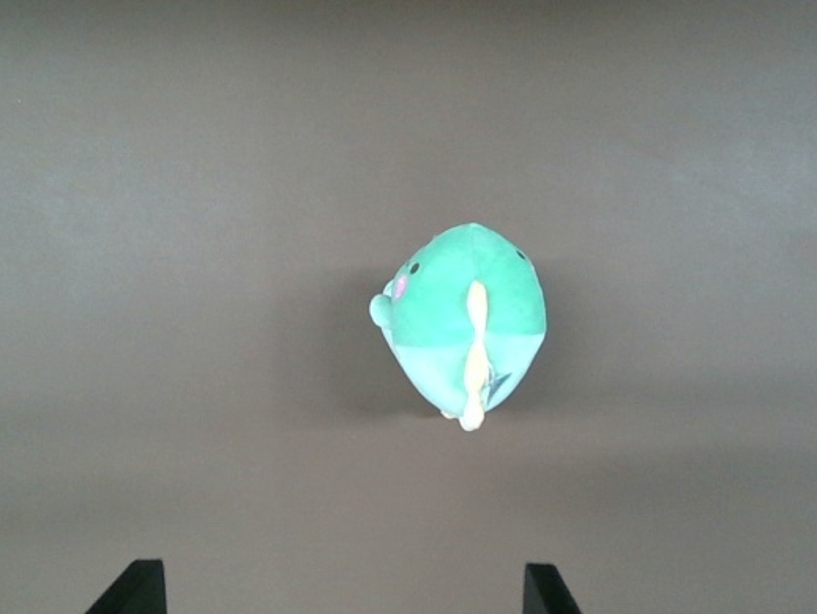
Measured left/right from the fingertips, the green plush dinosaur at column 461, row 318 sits 5.6 centimeters to the right.
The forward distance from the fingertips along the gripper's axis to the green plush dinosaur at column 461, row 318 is 21.3 centimeters.
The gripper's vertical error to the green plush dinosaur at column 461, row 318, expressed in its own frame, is 5.8 centimeters up.
